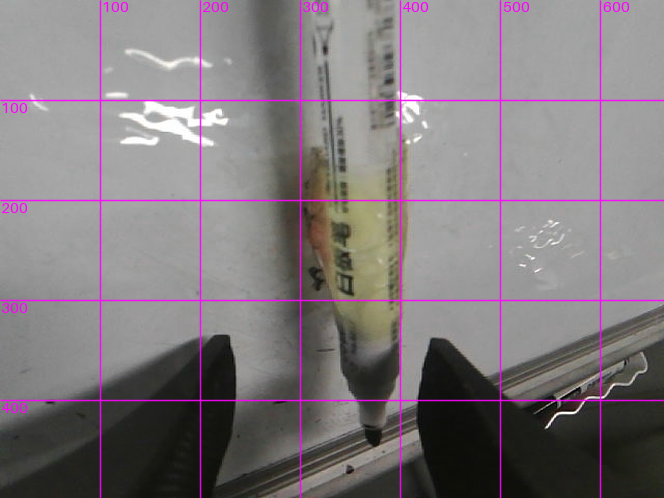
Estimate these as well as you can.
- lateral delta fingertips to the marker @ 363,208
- Right by 7 mm.
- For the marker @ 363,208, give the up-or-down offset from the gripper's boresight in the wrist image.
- Up by 39 mm.
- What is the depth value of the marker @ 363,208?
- About 104 mm.
